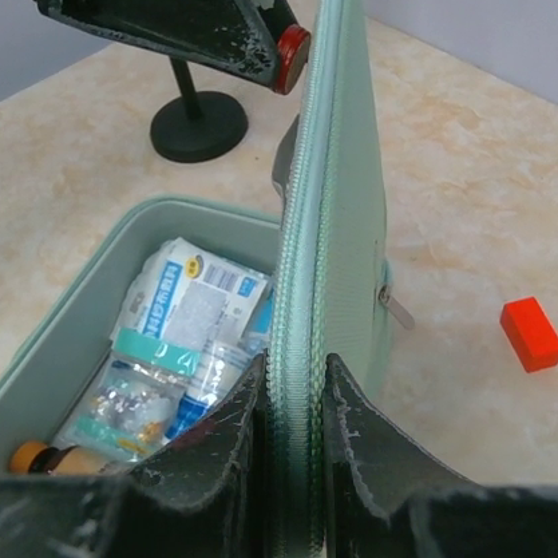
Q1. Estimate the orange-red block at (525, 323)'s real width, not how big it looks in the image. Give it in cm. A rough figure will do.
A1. Somewhere near 3 centimetres.

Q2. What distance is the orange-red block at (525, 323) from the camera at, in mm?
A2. The depth is 439 millimetres.

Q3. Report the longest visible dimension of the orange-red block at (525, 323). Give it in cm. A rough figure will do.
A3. It's about 6 centimetres long.

